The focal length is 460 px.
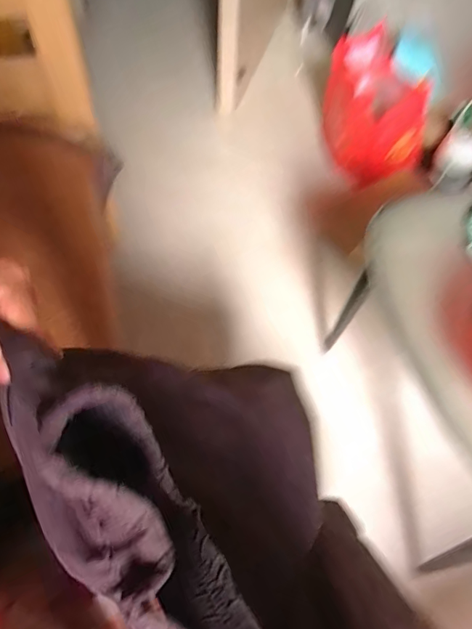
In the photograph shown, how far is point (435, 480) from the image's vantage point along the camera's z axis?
796 mm

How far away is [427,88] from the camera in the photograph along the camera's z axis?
40.99 inches

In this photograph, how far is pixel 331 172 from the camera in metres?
1.182

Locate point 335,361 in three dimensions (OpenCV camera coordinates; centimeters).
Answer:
(21.0, 9.9, 96.5)

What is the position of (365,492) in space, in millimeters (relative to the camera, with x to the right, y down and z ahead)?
(246, 337, 865)

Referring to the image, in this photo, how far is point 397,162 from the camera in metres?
1.116

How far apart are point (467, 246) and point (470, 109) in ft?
1.932

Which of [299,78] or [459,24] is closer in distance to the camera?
[459,24]

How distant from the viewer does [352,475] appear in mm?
895

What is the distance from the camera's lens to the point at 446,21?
1415 millimetres

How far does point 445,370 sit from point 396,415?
0.352 metres

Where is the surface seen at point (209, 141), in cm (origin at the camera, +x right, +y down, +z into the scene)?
(-7.6, -49.8, 131.0)

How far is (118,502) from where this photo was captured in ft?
0.677

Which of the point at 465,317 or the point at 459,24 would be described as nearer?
the point at 465,317

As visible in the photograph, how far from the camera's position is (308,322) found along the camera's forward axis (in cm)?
100.7

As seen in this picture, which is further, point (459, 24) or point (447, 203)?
point (459, 24)

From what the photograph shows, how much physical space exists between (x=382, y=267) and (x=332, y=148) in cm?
70.7

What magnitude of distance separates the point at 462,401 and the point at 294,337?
469 mm

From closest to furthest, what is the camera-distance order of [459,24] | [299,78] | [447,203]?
[447,203]
[459,24]
[299,78]

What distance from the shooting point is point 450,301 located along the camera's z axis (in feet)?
1.803

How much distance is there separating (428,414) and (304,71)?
1411mm

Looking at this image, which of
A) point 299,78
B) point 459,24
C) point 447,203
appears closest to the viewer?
point 447,203

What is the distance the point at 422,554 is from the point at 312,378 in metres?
0.370
